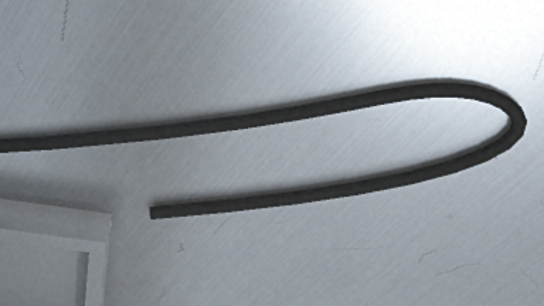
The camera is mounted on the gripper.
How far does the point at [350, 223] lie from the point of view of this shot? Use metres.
approx. 0.295 metres
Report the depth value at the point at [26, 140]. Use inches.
approx. 10.3 inches
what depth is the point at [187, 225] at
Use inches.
approx. 11.5 inches
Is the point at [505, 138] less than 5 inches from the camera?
no
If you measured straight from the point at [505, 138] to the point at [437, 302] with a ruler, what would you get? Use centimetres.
approx. 8.7 centimetres
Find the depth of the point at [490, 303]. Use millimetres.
approx. 324 millimetres
